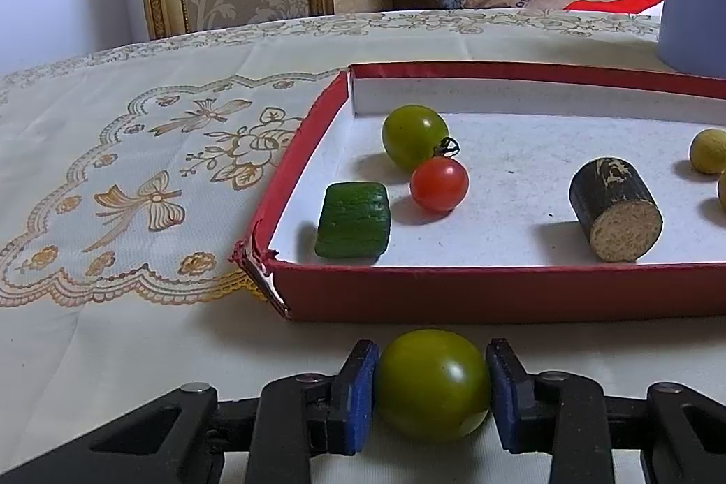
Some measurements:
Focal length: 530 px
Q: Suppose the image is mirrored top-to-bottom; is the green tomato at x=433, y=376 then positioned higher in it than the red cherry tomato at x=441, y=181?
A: yes
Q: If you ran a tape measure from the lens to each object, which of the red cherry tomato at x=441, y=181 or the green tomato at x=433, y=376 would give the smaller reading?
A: the green tomato
